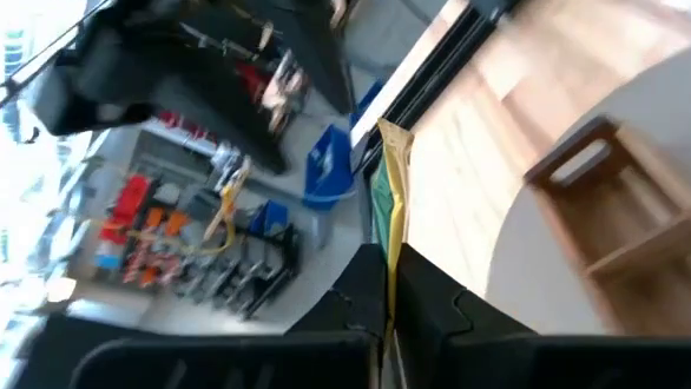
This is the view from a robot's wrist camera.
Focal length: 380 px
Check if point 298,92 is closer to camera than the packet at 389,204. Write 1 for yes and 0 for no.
0
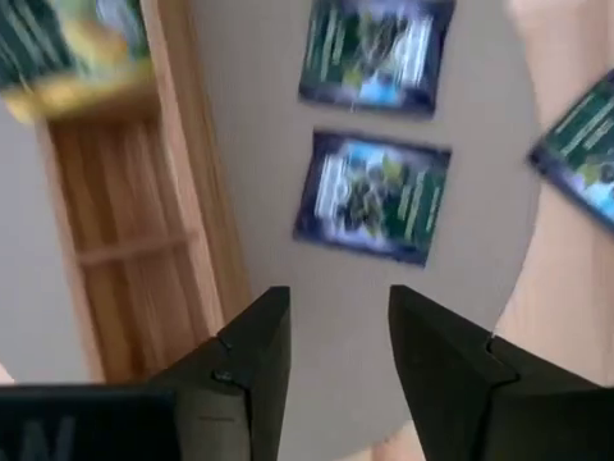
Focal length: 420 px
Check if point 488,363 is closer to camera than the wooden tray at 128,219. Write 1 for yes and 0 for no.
1
